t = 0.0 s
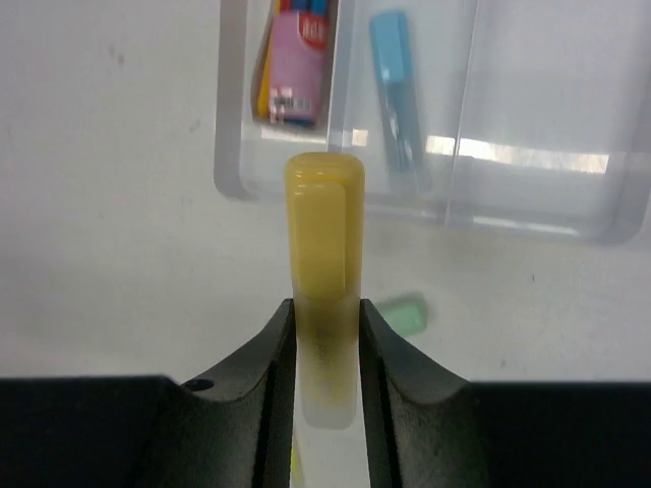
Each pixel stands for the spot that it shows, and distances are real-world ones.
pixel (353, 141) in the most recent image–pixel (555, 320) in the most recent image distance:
7.2 in
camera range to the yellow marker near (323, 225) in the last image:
4.5 in
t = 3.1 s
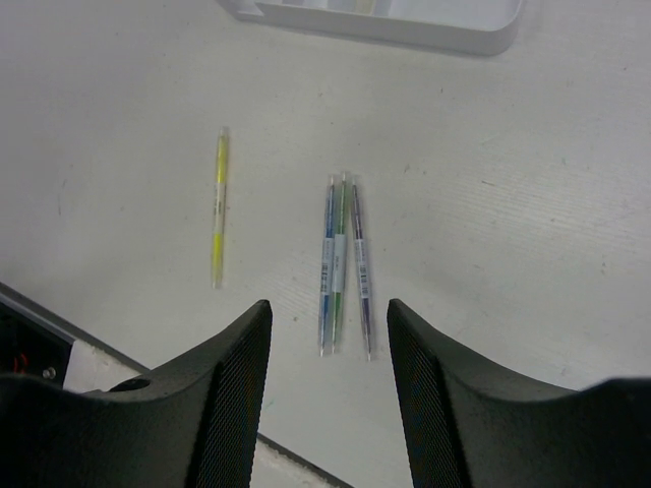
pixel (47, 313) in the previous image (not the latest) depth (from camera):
15.5 in
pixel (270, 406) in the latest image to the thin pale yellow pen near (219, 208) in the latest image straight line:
7.4 in
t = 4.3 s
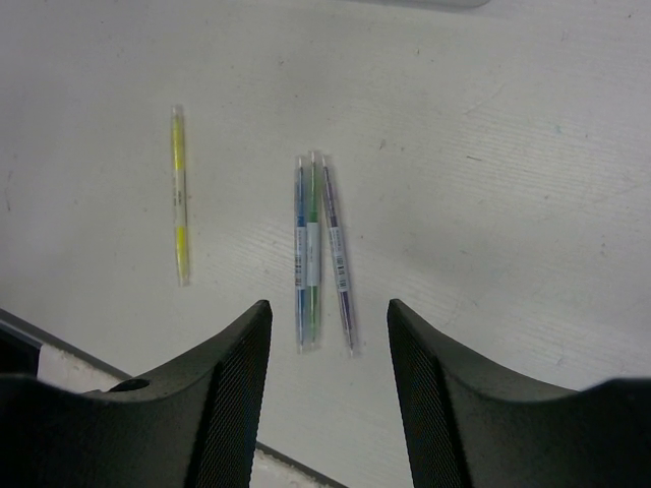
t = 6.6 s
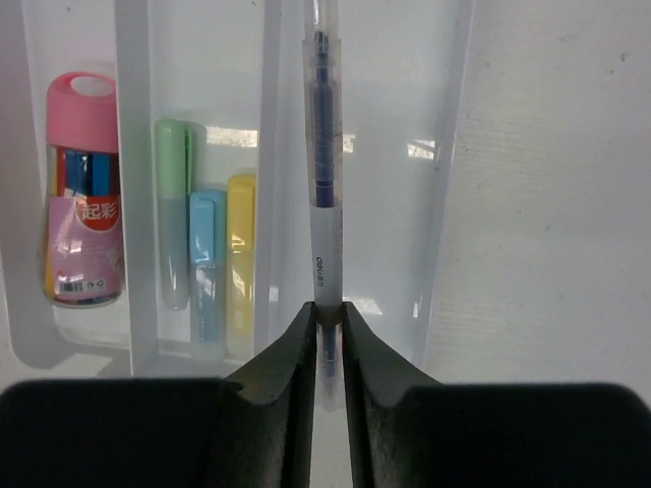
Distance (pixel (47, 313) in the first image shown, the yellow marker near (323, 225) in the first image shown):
15.9 in
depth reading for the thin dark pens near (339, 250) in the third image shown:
11.8 in
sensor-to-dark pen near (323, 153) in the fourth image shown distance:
5.2 in
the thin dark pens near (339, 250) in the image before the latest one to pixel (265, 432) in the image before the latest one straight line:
6.9 in
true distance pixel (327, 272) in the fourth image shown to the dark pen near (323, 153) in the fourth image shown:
1.6 in
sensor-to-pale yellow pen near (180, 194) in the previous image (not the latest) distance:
13.5 in
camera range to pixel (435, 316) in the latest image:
10.2 in
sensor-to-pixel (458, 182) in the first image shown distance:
10.4 in
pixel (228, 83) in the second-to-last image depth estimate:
12.5 in
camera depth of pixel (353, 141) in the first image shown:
10.9 in
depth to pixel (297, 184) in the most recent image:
9.6 in
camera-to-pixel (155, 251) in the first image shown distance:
13.5 in
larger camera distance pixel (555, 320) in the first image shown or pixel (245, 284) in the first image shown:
Pixel (245, 284) in the first image shown
